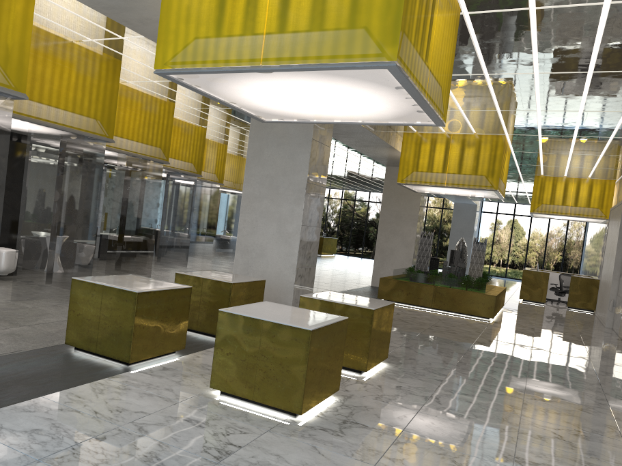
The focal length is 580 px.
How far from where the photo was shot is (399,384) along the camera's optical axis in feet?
32.7

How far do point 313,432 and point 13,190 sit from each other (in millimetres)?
11621

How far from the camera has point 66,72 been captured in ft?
39.7

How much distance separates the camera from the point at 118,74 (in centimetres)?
1375

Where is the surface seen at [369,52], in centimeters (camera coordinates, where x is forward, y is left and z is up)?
(641, -59, 190)

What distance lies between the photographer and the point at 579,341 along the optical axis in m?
18.6

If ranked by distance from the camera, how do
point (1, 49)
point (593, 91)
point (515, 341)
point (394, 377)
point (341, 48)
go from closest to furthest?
point (341, 48), point (1, 49), point (394, 377), point (593, 91), point (515, 341)

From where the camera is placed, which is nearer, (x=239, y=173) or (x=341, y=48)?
(x=341, y=48)

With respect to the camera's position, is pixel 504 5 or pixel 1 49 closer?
pixel 1 49

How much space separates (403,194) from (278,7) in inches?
812

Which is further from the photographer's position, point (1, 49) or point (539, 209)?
point (539, 209)

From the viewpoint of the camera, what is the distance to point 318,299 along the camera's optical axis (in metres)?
10.3

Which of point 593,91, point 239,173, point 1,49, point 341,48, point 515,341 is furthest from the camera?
point 239,173

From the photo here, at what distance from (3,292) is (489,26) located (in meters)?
11.1

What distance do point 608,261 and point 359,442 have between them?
72.2 feet

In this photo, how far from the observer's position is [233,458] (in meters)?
5.77

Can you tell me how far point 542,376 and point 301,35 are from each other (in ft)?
29.3

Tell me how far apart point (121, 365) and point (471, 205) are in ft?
139

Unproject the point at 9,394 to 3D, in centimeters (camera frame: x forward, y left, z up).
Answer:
(625, 348, -190)

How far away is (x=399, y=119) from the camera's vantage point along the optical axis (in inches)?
370

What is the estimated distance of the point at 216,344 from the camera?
7.58m

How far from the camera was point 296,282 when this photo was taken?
1387cm

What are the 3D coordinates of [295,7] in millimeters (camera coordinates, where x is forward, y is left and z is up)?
(6699, 173, 2544)
